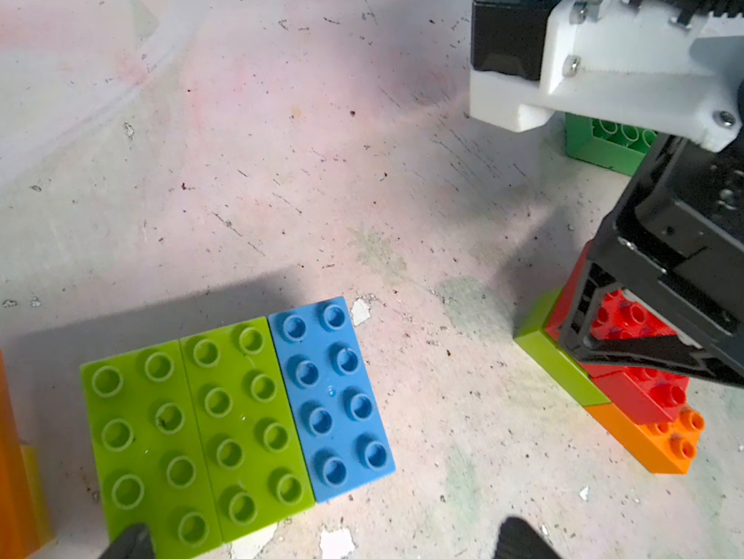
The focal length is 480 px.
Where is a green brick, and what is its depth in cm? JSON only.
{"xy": [257, 469], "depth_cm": 16.1}
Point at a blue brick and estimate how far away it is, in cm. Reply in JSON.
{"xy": [329, 389], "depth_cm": 17.5}
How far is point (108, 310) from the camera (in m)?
0.201
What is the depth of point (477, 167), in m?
0.280
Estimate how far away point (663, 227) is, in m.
0.139
